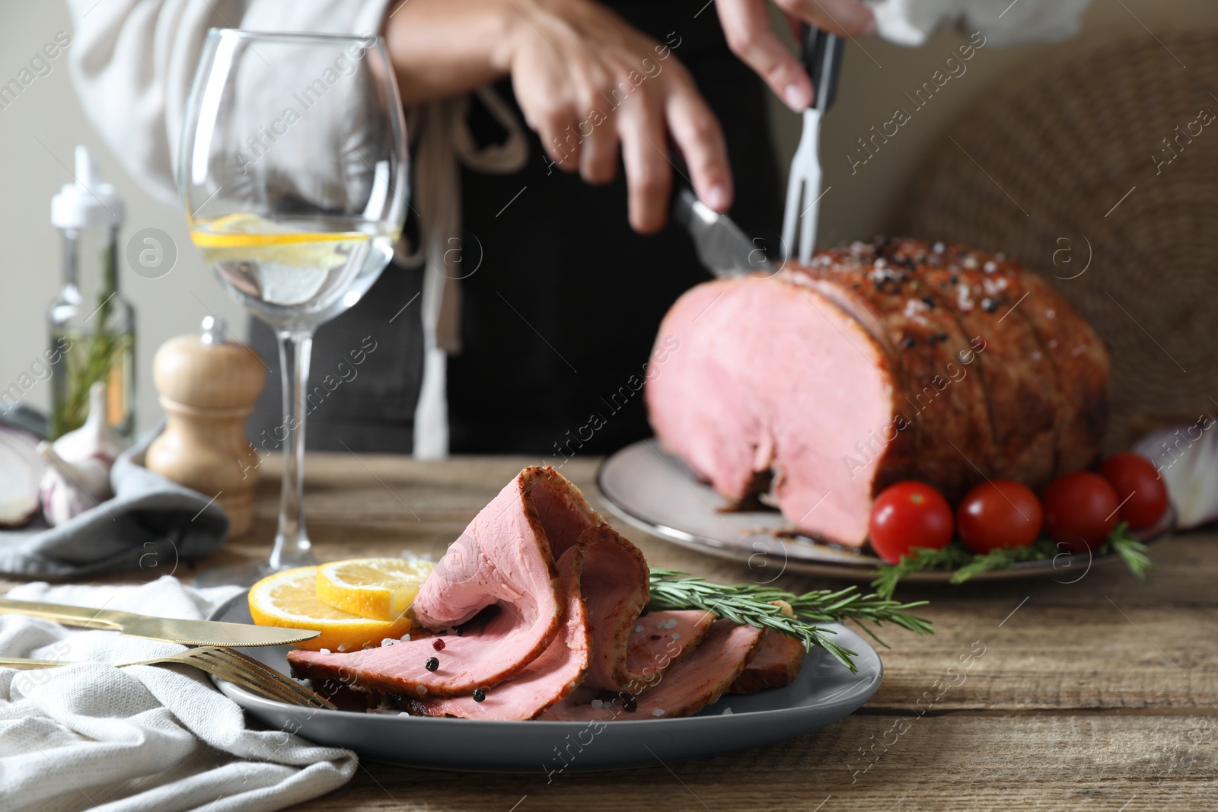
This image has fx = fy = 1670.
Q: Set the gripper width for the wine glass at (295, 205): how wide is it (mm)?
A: 101 millimetres
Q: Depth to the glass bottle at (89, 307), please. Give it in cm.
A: 99 centimetres
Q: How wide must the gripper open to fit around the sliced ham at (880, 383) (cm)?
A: 17 centimetres
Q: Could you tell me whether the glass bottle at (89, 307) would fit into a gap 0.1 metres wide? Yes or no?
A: yes
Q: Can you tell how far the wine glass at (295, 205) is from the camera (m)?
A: 0.77 metres
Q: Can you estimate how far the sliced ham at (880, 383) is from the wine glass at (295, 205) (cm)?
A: 33 centimetres
